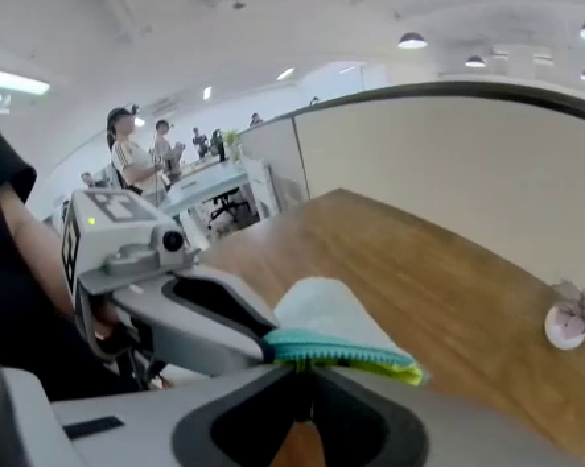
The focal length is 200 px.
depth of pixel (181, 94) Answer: 439.7 centimeters
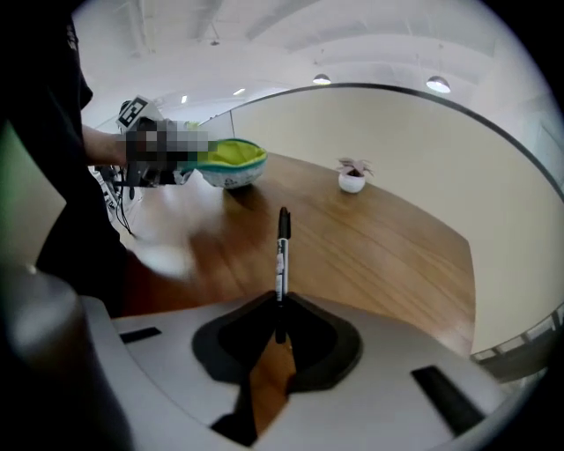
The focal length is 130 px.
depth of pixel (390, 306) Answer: 11.3 centimeters
